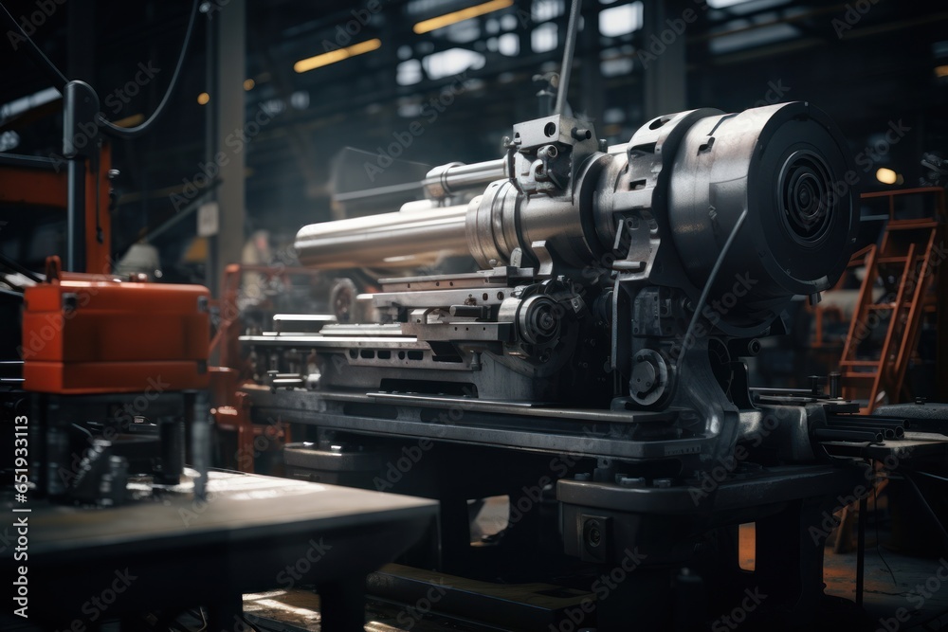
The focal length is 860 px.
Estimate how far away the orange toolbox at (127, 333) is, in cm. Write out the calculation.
Opposite edges: (22, 325), (209, 325)
True size ≈ 36.0 cm
Size in pixels = 209 - 22 = 187 px
Depth = focal length · true size / size in pixels = 860 · 36.0 / 187 = 165.6 cm
